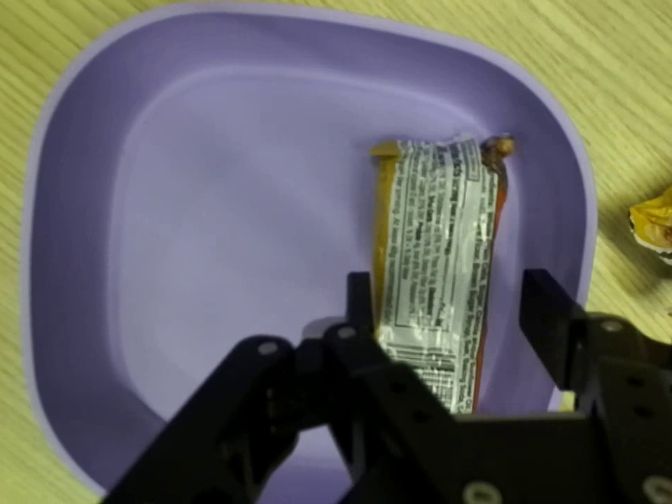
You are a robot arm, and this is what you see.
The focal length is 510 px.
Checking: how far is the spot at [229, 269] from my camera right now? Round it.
approx. 0.20 metres
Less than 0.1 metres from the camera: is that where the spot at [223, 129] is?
no
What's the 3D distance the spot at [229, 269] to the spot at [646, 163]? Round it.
approx. 0.16 metres
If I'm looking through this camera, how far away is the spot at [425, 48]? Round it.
approx. 0.16 metres
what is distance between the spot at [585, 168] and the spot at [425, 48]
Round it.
approx. 0.06 metres
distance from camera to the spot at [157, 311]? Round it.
approx. 0.20 metres
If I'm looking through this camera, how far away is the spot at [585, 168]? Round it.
approx. 0.16 metres
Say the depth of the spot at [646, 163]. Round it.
approx. 0.19 metres
